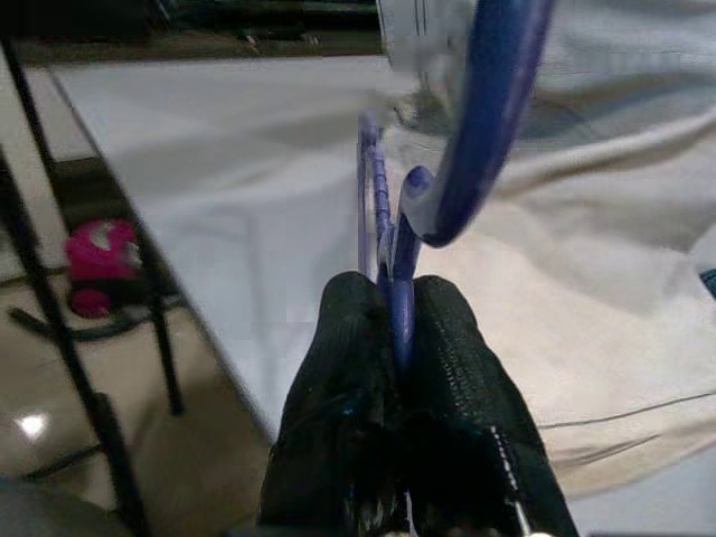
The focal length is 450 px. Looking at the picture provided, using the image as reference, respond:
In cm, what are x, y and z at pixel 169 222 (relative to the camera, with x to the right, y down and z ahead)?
(-11.9, -2.7, 29.3)

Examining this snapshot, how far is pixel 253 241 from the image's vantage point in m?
0.285

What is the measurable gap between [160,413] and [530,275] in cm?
86.0

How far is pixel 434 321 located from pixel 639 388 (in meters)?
0.197

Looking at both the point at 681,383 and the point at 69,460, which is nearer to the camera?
the point at 681,383

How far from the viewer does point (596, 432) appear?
0.648ft

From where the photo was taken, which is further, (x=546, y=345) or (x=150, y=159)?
(x=150, y=159)

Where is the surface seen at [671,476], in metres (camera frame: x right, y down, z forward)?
(0.130, 0.087, 0.186)

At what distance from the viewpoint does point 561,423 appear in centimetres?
19.9

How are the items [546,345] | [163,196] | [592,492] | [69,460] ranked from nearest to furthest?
[592,492], [546,345], [163,196], [69,460]

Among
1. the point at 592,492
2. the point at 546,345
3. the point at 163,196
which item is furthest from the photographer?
the point at 163,196

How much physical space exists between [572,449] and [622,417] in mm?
34

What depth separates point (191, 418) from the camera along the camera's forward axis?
0.908 metres

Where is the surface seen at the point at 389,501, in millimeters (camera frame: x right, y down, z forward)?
(5, 32, 62)

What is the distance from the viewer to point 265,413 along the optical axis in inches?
7.47

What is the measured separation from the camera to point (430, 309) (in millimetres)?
78

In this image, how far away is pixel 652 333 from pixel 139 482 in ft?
2.835

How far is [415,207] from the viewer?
62 mm

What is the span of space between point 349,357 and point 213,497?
882 mm

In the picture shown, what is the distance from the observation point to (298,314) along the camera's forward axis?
239mm

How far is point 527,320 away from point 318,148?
23.7 cm

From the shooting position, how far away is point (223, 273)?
0.259 meters

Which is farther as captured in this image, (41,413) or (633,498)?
(41,413)
